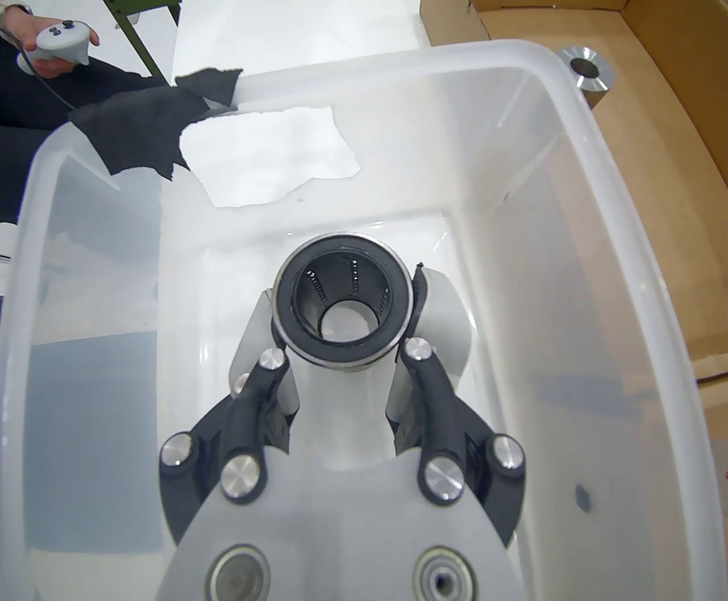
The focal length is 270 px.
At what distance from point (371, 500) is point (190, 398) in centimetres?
15.3

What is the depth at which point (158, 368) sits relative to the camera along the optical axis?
0.546 feet

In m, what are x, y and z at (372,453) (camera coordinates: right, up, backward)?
(0.010, -0.091, -0.150)

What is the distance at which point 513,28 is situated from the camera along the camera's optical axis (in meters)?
0.216

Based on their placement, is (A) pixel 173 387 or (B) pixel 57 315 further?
(A) pixel 173 387

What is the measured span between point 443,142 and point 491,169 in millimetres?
27

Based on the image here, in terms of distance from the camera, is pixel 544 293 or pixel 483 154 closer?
pixel 544 293

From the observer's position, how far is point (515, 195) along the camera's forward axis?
114 mm

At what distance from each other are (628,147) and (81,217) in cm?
33.2

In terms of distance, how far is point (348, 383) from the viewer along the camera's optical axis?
16.0 centimetres

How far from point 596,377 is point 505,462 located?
0.050 m

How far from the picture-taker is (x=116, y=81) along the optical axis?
15.17 inches

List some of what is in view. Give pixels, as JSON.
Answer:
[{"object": "clear bin", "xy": [596, 169]}, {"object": "linear bearing", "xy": [343, 307]}]

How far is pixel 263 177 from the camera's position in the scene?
131 millimetres

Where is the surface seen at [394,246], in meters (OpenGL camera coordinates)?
(0.026, 0.029, -0.178)

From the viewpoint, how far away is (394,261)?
0.351 ft

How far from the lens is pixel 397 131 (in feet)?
0.380
